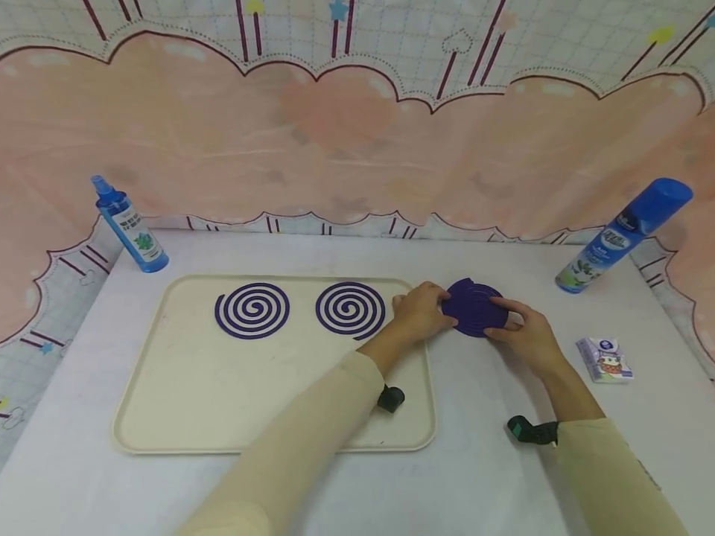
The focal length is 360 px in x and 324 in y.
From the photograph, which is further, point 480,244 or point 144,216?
point 480,244

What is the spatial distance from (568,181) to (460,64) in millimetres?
309

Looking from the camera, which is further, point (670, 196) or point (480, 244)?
point (480, 244)

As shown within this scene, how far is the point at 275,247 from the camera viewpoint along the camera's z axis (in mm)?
690

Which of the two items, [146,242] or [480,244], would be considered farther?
[480,244]

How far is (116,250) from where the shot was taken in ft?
2.091

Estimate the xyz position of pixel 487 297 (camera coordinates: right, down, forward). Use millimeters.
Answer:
(224, 55, 618)

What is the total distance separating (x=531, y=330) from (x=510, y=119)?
0.328 meters

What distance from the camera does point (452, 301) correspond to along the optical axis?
25.00 inches

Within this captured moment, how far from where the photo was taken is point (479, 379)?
21.57 inches

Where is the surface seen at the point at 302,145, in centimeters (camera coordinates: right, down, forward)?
(-8.0, -19.7, 51.9)

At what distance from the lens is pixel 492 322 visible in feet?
1.951

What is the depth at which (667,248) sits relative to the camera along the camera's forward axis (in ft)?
2.150

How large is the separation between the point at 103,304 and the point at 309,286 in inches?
13.10

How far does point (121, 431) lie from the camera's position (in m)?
0.453

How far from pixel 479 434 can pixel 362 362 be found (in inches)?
8.54

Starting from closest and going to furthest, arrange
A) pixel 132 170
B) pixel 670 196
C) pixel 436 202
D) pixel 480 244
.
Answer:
pixel 670 196, pixel 132 170, pixel 436 202, pixel 480 244

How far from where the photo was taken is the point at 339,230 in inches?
27.75

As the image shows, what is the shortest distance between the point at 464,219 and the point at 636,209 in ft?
0.836

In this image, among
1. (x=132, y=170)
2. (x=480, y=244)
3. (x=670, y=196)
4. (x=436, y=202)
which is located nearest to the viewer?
(x=670, y=196)

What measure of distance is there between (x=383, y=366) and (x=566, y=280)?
0.410 meters

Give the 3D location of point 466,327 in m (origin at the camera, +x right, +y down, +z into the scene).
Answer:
(0.184, 0.111, 0.601)

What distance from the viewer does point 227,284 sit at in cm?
62.0
